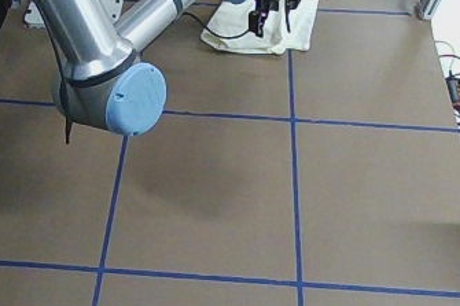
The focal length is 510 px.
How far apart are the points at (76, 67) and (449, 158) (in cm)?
88.6
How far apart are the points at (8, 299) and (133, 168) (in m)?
0.370
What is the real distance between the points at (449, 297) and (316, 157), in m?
0.389
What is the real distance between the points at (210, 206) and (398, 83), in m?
0.603
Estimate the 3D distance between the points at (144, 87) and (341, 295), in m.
0.573
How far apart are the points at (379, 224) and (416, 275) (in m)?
0.122
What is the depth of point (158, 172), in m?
1.151
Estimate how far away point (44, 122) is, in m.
1.226
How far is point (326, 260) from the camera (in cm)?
103.4
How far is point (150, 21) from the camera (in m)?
0.982
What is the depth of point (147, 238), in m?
1.058
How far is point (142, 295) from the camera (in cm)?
99.0
